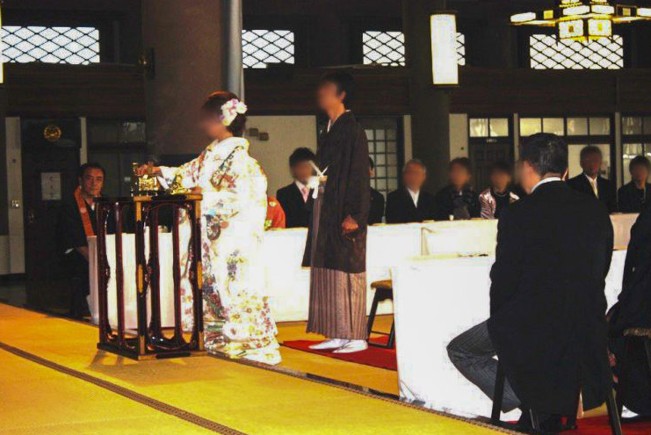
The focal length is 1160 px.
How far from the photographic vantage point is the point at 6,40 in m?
13.2

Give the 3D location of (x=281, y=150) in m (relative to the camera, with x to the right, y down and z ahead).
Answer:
(-0.52, -0.79, 13.77)

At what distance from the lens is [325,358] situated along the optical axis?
5.86 meters

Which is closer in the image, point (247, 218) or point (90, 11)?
point (247, 218)

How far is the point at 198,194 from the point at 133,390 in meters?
1.11

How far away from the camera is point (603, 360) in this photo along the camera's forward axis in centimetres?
358

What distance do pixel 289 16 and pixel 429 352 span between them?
10.9 meters

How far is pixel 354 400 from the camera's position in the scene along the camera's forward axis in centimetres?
411

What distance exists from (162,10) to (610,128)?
918 cm

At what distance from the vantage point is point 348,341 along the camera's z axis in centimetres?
603

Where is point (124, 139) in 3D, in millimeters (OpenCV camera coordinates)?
(-2279, -886, 13166)

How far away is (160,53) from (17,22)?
6266 mm

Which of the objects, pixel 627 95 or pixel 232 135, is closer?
pixel 232 135

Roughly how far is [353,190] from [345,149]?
221mm

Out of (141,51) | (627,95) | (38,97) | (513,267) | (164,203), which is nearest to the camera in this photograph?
(513,267)

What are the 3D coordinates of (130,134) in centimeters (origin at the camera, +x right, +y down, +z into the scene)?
(-221, -95, 1317)

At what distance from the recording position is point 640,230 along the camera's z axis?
3.95 m

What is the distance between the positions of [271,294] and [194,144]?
1.13m

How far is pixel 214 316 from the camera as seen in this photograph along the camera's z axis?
5.57m

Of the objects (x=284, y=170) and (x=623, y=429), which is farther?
(x=284, y=170)

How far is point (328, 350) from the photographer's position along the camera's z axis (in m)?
6.11

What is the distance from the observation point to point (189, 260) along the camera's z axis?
5.78 metres

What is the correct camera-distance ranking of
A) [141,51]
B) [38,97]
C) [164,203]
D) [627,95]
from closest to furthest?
[164,203] → [141,51] → [38,97] → [627,95]
